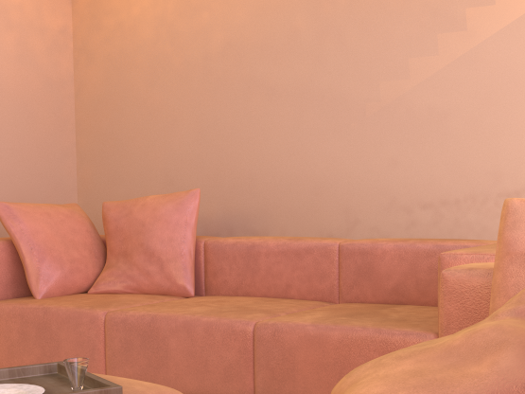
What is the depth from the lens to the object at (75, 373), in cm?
205.1
